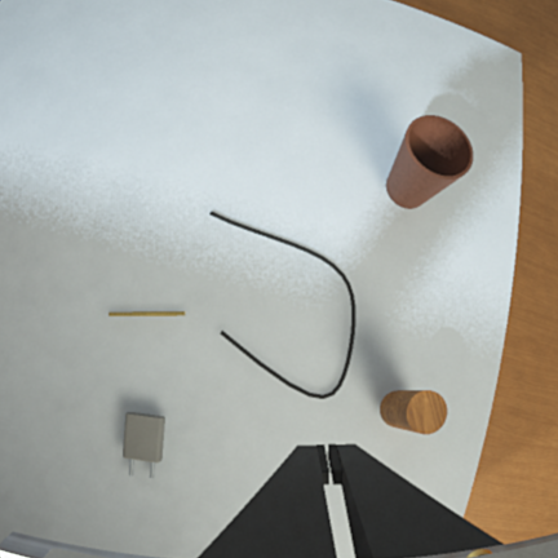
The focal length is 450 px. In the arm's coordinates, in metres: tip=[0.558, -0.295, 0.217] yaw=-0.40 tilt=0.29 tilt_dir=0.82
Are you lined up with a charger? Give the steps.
Charger: at (144, 439)
Spot straight below the gripper: (271, 407)
Error right in the picture: about -0.110 m
Error up in the picture: about -0.030 m
Picture right, in the arm's axes = (cos(yaw), sin(yaw)) = (cos(-0.40), sin(-0.40)) = (0.921, -0.389)
Picture up, in the arm's axes = (-sin(yaw), cos(yaw)) = (0.389, 0.921)
Move = error right * picture right + error up * picture up = -0.110 * (0.921, -0.389) + (-0.030) * (0.389, 0.921) = (-0.113, 0.015) m
Goal = tip + move = (0.558, -0.295) + (-0.113, 0.015) = (0.445, -0.280) m
Length of the move = sqrt((-0.113)^2 + 0.015^2) = 0.114 m
Lined up (within 0.02 m)? 0.114 >= 0.02, so no
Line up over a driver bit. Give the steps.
Driver bit: at (146, 313)
Spot straight below the gripper: (271, 407)
Error right in the picture: about -0.114 m
Error up in the picture: about 0.082 m
Picture right, in the arm's axes = (cos(yaw), sin(yaw)) = (cos(-0.40), sin(-0.40)) = (0.921, -0.389)
Picture up, in the arm's axes = (-sin(yaw), cos(yaw)) = (0.389, 0.921)
Move = error right * picture right + error up * picture up = -0.114 * (0.921, -0.389) + 0.082 * (0.389, 0.921) = (-0.073, 0.120) m
Goal = tip + move = (0.558, -0.295) + (-0.073, 0.120) = (0.485, -0.175) m
Length of the move = sqrt((-0.073)^2 + 0.120^2) = 0.140 m
Already lined up (within 0.02 m)? 0.140 >= 0.02, so no
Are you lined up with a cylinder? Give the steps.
Cylinder: at (413, 411)
Spot straight below the gripper: (271, 407)
Error right in the picture: about 0.106 m
Error up in the picture: about -0.003 m
Picture right, in the arm's axes = (cos(yaw), sin(yaw)) = (cos(-0.40), sin(-0.40)) = (0.921, -0.389)
Picture up, in the arm's axes = (-sin(yaw), cos(yaw)) = (0.389, 0.921)
Move = error right * picture right + error up * picture up = 0.106 * (0.921, -0.389) + (-0.003) * (0.389, 0.921) = (0.096, -0.044) m
Goal = tip + move = (0.558, -0.295) + (0.096, -0.044) = (0.654, -0.339) m
Length of the move = sqrt(0.096^2 + (-0.044)^2) = 0.106 m
Lined up (within 0.02 m)? 0.106 >= 0.02, so no
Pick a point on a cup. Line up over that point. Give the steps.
Cup: at (433, 153)
Spot straight below the gripper: (271, 407)
Error right in the picture: about 0.154 m
Error up in the picture: about 0.237 m
Picture right, in the arm's axes = (cos(yaw), sin(yaw)) = (cos(-0.40), sin(-0.40)) = (0.921, -0.389)
Picture up, in the arm's axes = (-sin(yaw), cos(yaw)) = (0.389, 0.921)
Move = error right * picture right + error up * picture up = 0.154 * (0.921, -0.389) + 0.237 * (0.389, 0.921) = (0.234, 0.158) m
Goal = tip + move = (0.558, -0.295) + (0.234, 0.158) = (0.792, -0.137) m
Length of the move = sqrt(0.234^2 + 0.158^2) = 0.282 m
Already lined up (within 0.02 m)? 0.282 >= 0.02, so no
